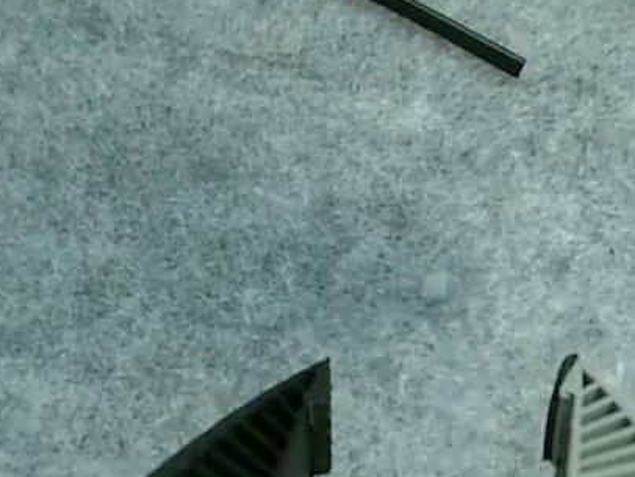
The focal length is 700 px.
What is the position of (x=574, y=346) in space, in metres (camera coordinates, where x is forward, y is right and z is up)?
(0.146, 0.055, -0.023)

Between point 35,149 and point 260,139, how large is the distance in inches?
2.12

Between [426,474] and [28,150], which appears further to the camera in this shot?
[28,150]

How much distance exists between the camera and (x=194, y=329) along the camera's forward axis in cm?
16.1

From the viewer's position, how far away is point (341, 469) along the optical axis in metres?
0.151

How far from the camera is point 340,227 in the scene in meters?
0.158

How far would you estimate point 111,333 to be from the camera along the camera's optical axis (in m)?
0.164

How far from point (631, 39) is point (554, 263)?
0.169 ft

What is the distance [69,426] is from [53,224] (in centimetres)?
4.7

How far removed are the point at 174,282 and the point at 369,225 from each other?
0.046m

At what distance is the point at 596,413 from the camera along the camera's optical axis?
4.19 inches

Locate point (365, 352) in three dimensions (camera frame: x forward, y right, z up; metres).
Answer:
(0.154, 0.010, -0.025)

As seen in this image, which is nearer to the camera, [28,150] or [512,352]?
[512,352]

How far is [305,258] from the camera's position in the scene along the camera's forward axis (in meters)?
0.159

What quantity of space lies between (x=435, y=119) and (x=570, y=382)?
68 mm

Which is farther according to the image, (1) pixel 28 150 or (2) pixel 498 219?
(1) pixel 28 150

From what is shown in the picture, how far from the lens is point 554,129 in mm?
153

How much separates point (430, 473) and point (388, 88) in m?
0.085

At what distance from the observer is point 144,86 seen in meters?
0.170

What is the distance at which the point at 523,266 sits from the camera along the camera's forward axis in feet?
0.493

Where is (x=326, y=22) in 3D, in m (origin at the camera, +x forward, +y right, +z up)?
(0.165, 0.002, 0.049)
